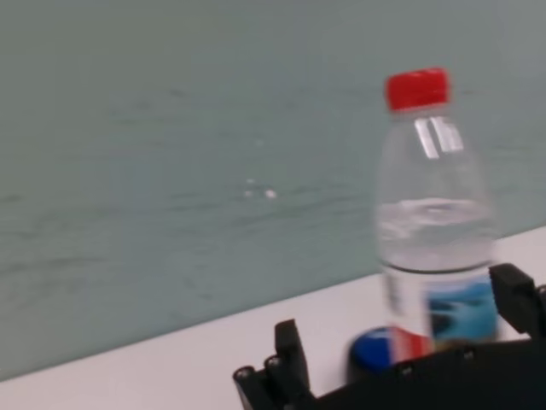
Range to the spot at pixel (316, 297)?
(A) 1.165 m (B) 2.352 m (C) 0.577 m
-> C
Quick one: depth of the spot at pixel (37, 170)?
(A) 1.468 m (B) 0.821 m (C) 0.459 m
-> C
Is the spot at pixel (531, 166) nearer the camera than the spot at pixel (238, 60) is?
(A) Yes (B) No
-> B
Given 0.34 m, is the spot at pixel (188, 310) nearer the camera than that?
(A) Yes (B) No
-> B
